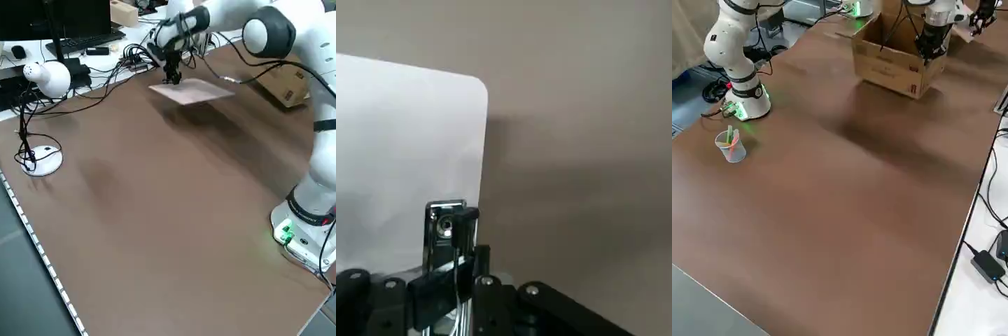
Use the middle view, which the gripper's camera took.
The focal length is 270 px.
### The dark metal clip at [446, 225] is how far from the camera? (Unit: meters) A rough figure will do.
0.13

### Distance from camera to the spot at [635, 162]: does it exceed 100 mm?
Yes

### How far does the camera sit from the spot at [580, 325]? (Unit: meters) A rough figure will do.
0.08

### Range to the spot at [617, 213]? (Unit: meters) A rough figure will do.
0.27

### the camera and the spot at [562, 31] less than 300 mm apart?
Yes

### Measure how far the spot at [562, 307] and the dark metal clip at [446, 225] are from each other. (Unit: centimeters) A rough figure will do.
6

